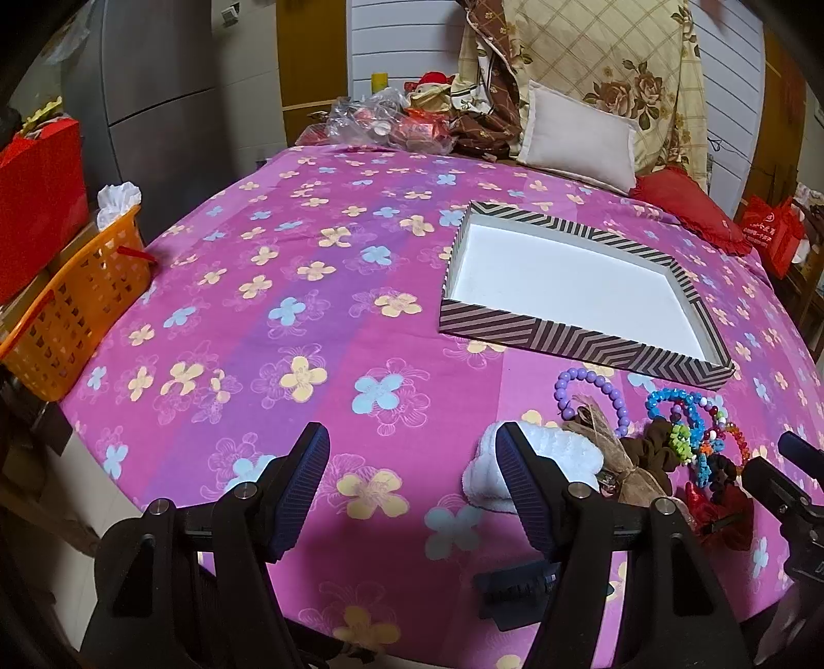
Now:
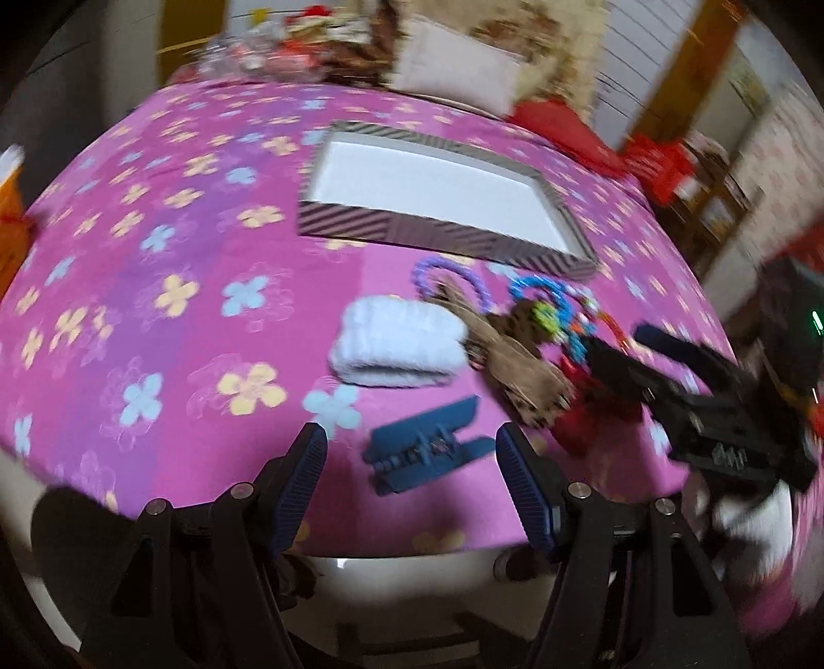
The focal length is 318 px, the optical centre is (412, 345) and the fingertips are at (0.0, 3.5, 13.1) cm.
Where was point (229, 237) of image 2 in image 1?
[364, 324]
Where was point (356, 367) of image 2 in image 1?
[488, 497]
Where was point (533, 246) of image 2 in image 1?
[672, 355]
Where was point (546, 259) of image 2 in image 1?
[683, 368]
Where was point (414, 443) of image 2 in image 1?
[531, 583]
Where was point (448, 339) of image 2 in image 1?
[586, 473]
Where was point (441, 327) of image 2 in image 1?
[580, 460]
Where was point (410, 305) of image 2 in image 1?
[551, 435]
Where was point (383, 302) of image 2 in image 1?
[524, 429]
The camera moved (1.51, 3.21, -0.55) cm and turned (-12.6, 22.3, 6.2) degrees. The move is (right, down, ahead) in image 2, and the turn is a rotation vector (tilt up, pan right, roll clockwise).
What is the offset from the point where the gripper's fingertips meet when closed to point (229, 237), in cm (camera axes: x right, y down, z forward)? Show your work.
In image 1: (364, 324)
Lens distortion: too large to triangulate
Estimated depth ≈ 24.2 cm
Right of the camera ≈ -16.7 cm
Down from the camera ≈ -9.9 cm
From the fingertips = (right, down, depth) − fingertips = (-16.7, -9.9, 24.2) − (0.0, 3.5, 13.1) = (-16.7, -13.4, 11.1) cm
Is that point where the fingertips would close? no
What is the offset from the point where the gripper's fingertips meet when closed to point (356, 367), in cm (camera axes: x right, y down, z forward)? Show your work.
In image 1: (488, 497)
Lens distortion: too large to triangulate
Estimated depth ≈ 18.5 cm
Right of the camera = (x − centre x) × depth ÷ focal length = (356 − 412) × 18.5 ÷ 318 = -3.3 cm
Down from the camera = (y − centre y) × depth ÷ focal length = (367 − 345) × 18.5 ÷ 318 = 1.3 cm
From the fingertips = (right, down, depth) − fingertips = (-3.3, 1.3, 18.5) − (0.0, 3.5, 13.1) = (-3.3, -2.2, 5.4) cm
Is that point where the fingertips would close? no
